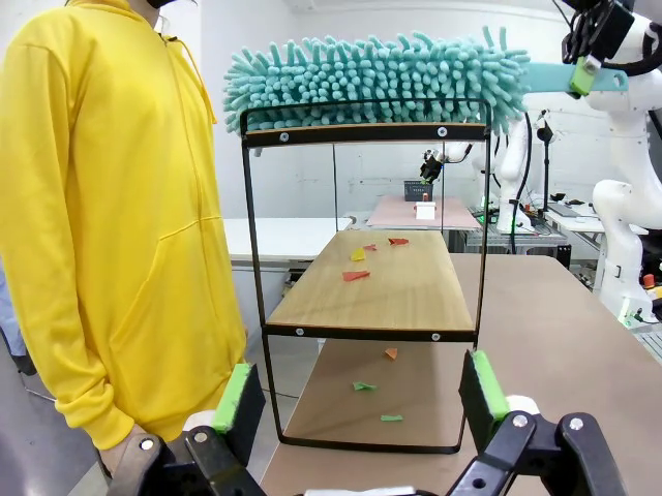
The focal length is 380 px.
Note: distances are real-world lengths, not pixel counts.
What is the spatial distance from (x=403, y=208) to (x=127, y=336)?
2010mm

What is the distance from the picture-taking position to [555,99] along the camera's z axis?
300.2 cm

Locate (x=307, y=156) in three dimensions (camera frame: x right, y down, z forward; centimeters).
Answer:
(-23.6, -95.4, 358.9)

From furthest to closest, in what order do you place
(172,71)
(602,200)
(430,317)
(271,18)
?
(271,18)
(602,200)
(172,71)
(430,317)

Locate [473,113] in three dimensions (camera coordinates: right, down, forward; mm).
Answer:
(123, -122, 295)

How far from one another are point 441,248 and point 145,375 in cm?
47.8

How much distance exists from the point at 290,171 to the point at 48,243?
312.3 centimetres

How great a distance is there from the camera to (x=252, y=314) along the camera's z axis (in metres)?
2.196

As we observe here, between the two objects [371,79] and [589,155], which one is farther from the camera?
[589,155]

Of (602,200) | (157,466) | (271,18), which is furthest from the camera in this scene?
(271,18)

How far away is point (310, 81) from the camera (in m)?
0.303

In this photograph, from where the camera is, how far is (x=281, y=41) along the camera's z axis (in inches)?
115.21

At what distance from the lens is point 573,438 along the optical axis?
0.254ft

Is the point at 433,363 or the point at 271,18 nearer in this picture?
the point at 433,363

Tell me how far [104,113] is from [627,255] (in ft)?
3.733

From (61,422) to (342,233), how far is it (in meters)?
1.666

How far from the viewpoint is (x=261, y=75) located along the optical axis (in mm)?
313

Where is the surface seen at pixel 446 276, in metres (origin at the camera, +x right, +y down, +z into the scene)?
(0.144, 0.029, 0.456)

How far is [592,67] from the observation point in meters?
0.272

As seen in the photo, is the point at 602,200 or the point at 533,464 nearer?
the point at 533,464

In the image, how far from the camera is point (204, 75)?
71.46 inches

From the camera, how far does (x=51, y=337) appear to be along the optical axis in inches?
12.50

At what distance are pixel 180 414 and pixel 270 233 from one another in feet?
3.401
